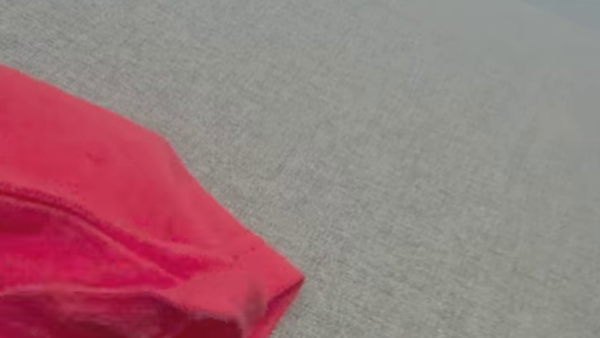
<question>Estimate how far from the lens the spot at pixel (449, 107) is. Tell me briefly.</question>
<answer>Looks like 225 millimetres.</answer>
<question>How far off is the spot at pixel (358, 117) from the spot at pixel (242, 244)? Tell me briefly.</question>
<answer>Somewhere around 84 millimetres.</answer>
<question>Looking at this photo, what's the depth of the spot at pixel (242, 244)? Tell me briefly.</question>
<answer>Close to 137 millimetres.</answer>
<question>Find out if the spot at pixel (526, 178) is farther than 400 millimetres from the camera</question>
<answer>no</answer>
